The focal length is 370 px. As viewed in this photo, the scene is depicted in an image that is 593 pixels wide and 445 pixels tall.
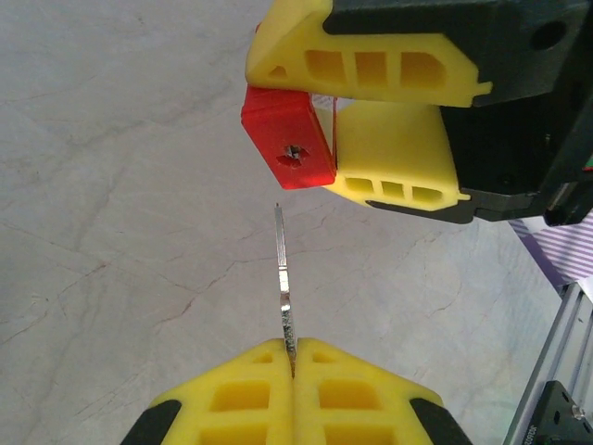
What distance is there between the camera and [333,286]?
0.288 meters

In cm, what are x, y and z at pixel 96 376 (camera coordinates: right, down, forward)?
(-9.8, 7.7, 18.2)

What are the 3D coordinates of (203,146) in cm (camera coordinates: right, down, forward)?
(-6.8, -6.0, 28.0)

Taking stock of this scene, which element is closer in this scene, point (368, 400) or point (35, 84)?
point (368, 400)

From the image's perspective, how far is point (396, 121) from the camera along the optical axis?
0.132 metres

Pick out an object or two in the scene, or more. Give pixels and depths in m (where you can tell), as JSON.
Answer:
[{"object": "thin silver key", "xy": [283, 278]}, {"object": "red padlock", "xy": [289, 148], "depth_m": 0.114}]

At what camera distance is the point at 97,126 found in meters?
0.241

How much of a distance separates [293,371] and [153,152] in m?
0.220

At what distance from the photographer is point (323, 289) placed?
11.07 inches

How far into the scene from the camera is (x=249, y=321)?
0.782ft

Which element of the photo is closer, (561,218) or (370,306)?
(561,218)

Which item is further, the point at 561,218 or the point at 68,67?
the point at 68,67

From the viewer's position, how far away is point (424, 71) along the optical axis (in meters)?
0.083

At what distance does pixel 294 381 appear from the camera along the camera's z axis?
7.0cm

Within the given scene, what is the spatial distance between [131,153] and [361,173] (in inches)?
7.09

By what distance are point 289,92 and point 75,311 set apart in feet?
0.543

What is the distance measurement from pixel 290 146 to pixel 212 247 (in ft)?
0.492

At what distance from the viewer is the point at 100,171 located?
9.01 inches
